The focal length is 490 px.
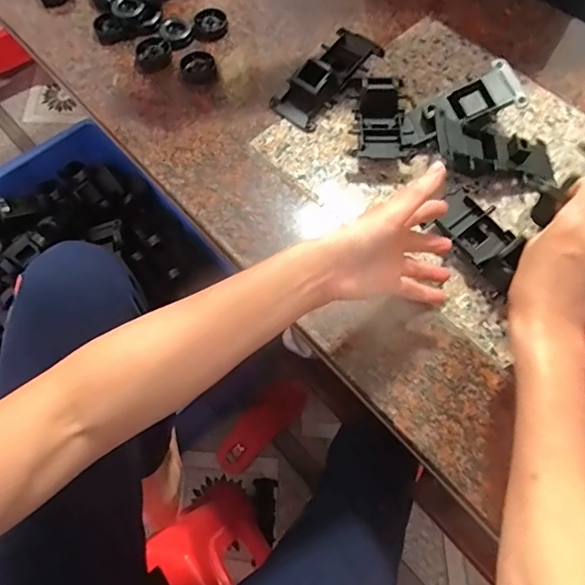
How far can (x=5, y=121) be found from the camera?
1394 mm

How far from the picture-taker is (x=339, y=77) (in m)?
0.612

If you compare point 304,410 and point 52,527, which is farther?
point 304,410

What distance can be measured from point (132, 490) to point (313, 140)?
1.407 feet

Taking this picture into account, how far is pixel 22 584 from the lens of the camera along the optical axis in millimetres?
434

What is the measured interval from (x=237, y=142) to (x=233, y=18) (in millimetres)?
224

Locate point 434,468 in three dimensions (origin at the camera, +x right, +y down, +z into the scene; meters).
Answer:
(0.125, 0.155, 0.448)

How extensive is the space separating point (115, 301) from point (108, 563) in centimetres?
24.5

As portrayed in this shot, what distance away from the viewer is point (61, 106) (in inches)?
56.60

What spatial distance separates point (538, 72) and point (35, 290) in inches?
25.34

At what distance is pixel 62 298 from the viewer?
405mm

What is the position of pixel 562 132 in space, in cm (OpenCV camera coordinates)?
(32.6, -19.4, 59.2)

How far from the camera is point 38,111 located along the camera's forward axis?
1406 mm

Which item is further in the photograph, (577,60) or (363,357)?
(577,60)

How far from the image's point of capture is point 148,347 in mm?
337

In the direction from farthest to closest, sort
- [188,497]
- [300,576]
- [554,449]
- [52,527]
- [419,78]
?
[188,497], [419,78], [300,576], [52,527], [554,449]

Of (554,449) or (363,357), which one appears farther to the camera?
(363,357)

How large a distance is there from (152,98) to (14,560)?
1.766 feet

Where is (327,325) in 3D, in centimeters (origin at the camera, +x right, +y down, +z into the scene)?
(3.6, 3.3, 50.2)

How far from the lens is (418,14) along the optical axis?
68.7cm

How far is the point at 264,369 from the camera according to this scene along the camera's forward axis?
41.66 inches

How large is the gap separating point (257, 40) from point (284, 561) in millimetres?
655

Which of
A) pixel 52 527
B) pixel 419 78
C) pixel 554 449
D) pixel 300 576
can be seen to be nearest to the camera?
pixel 554 449
